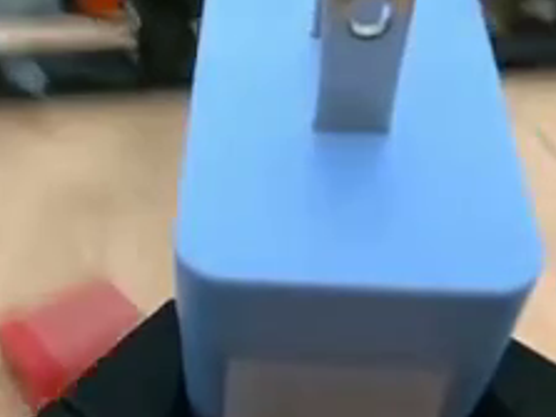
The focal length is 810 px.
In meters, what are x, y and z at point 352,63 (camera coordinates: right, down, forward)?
(0.006, -0.012, 0.066)

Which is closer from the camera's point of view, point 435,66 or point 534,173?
point 435,66

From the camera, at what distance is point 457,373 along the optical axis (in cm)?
7.0

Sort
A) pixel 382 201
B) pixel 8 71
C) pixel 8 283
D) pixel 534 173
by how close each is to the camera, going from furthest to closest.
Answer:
pixel 8 71 > pixel 534 173 > pixel 8 283 > pixel 382 201

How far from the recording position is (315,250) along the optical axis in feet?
0.20

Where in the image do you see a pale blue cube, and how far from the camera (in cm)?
(347, 148), 6.9 cm

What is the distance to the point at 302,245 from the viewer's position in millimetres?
62

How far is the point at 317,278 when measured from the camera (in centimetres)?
6.1

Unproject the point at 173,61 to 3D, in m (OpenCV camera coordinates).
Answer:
(-0.081, -0.112, 0.611)

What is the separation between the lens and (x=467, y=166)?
69 mm

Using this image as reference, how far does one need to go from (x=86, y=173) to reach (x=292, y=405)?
0.45m

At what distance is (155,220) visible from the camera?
459 millimetres

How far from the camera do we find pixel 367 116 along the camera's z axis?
6.9cm

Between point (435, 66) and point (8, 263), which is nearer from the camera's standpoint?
point (435, 66)

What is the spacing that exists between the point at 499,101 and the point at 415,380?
0.086 ft

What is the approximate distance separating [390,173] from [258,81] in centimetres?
1.5

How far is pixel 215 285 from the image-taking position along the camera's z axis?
0.06 metres
